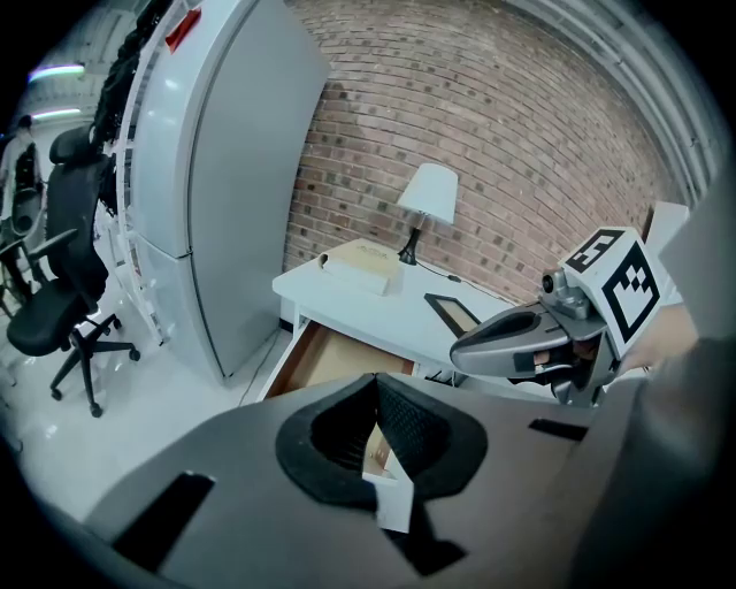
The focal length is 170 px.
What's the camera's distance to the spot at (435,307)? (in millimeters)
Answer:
Roughly 385 mm.
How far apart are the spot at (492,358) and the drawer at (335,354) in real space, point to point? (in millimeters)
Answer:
About 417 mm, straight-line.
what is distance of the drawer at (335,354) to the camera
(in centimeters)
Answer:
I'd estimate 46.8 cm.
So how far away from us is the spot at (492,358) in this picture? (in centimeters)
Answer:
The depth is 12.2 cm.
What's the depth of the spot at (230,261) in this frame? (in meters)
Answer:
Maybe 0.528 m.
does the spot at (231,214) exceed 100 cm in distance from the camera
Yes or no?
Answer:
No
